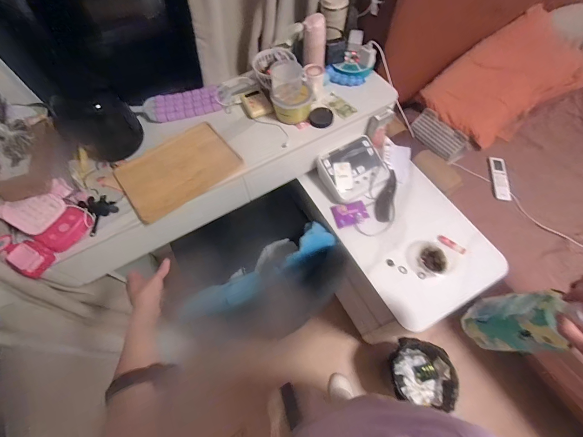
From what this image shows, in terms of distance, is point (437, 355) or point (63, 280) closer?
point (63, 280)

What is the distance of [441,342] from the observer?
1116mm

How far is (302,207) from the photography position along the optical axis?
102.9 cm

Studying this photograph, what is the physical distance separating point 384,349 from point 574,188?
0.949 metres

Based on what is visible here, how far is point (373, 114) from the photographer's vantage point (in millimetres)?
937

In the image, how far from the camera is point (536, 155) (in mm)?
1097

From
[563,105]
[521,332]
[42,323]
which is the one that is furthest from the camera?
[563,105]

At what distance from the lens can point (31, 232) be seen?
650mm

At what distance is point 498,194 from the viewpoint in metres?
1.004

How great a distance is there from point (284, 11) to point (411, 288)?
0.954 m

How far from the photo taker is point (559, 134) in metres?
1.140

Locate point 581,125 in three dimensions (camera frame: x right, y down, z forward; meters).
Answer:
(1.195, -0.382, 1.159)

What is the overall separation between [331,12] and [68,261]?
3.502 ft

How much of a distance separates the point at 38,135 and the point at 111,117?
0.537 feet

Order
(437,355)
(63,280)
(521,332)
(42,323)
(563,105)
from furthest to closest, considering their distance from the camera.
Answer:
(563,105) → (437,355) → (42,323) → (63,280) → (521,332)

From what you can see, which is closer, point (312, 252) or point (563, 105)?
point (312, 252)

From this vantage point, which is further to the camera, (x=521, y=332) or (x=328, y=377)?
(x=328, y=377)

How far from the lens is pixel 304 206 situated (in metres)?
1.014

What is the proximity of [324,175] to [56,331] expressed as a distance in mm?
969

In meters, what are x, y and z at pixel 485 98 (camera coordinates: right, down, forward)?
(0.740, -0.459, 1.076)

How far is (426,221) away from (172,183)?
78.0 centimetres

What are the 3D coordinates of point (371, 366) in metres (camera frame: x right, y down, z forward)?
(0.348, 0.640, 1.223)

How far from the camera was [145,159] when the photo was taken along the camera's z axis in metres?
0.805
